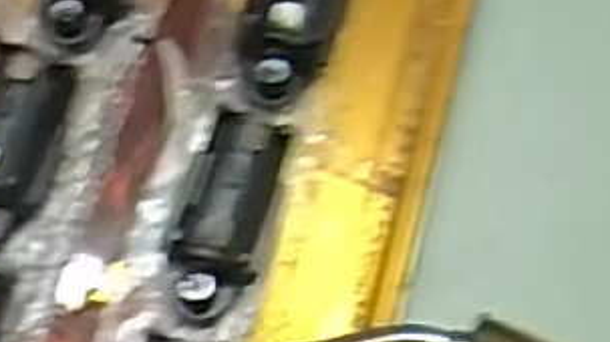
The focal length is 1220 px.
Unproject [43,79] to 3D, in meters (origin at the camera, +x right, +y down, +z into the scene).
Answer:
(-0.046, -0.016, 0.213)

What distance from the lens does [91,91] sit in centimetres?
21.3

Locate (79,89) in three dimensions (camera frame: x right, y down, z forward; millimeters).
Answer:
(-40, -14, 213)

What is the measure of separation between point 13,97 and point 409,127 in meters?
0.07

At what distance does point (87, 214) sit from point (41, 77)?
2.7 cm

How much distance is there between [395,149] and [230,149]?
32 mm

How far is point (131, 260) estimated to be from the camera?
8.03 inches

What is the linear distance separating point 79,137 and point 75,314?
0.102 feet

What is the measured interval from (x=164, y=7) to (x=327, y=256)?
54mm

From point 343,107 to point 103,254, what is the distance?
5.0 cm

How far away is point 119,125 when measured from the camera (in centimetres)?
21.2

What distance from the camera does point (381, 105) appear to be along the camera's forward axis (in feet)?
0.72

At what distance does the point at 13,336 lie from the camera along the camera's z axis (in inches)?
7.74

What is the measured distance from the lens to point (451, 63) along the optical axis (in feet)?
0.74

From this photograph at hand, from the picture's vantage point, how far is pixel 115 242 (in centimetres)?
20.4

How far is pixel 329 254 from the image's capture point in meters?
0.21

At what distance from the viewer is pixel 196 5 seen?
0.22 metres

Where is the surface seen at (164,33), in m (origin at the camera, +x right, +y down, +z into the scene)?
(-0.025, -0.025, 0.218)
